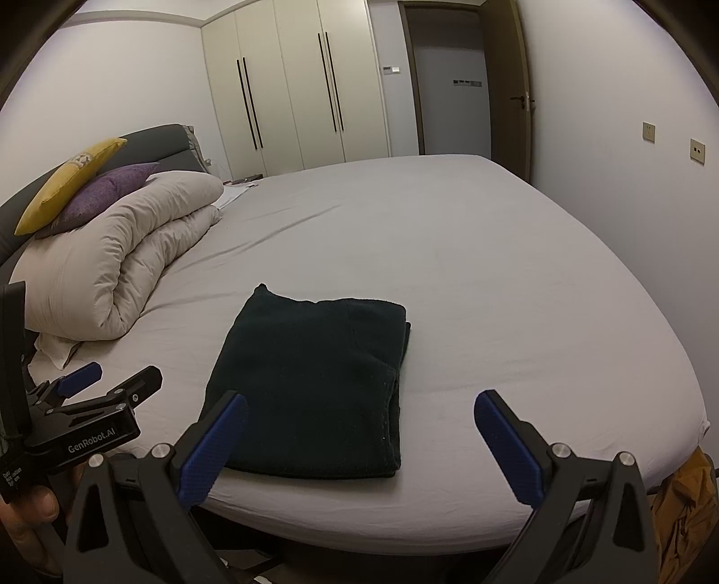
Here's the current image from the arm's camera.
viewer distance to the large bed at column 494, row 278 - 51.6 cm
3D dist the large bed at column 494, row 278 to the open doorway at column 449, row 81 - 386.1 cm
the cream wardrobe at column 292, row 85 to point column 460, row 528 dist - 303.6 cm
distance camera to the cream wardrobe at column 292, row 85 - 193.4 cm
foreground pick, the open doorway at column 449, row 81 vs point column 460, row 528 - Point column 460, row 528
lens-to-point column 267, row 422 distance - 32.0 cm
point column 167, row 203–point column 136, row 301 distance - 38.0 cm
